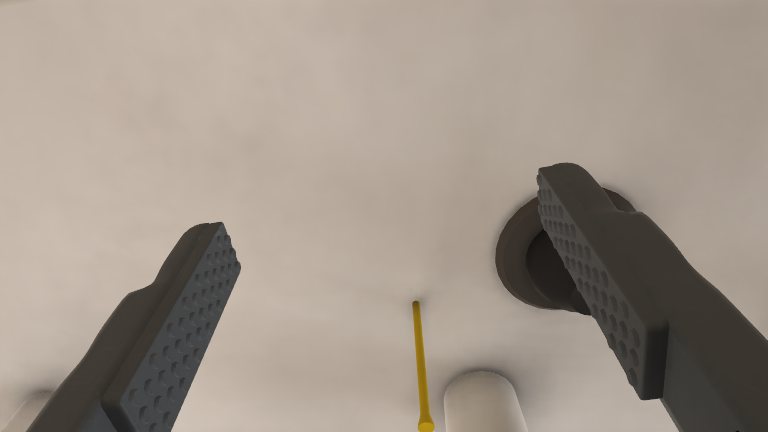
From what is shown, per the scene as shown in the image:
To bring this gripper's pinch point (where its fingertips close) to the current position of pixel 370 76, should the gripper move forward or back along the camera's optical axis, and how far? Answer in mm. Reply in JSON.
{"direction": "forward", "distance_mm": 194}

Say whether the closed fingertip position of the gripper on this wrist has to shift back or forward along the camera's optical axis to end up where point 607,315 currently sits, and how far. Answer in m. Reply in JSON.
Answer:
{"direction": "back", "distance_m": 0.043}

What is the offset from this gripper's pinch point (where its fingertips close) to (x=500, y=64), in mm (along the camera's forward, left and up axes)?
(190, -74, 97)

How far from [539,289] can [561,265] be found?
3.3 centimetres

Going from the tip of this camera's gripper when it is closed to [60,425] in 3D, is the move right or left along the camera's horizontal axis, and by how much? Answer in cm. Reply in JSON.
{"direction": "left", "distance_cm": 4.8}

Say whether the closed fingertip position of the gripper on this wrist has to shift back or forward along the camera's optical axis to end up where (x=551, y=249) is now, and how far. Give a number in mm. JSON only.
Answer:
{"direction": "forward", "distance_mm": 217}

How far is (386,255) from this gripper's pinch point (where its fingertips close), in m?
0.258

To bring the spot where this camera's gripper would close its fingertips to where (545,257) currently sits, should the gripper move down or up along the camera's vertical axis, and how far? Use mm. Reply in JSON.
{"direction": "down", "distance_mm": 27}

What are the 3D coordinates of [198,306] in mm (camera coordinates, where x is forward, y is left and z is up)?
(113, 41, -20)

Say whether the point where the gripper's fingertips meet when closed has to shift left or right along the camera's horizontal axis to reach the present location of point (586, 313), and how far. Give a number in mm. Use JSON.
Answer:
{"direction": "right", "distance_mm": 135}

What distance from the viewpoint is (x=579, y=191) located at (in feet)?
0.366

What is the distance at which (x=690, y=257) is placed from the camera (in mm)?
391

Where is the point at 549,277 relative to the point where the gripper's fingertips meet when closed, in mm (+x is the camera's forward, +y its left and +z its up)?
(215, -113, -41)

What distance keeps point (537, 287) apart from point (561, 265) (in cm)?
3.4

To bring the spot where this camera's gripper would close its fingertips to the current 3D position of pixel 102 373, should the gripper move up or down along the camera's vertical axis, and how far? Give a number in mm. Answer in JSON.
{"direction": "down", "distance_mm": 25}

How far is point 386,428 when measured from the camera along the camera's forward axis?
48.0cm

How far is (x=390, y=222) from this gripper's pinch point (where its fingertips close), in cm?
24.3

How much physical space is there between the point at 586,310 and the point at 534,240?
59 millimetres

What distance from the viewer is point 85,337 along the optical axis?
0.430 meters

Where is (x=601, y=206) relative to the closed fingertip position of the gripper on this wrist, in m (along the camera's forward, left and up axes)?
(-0.030, -0.045, 0.003)
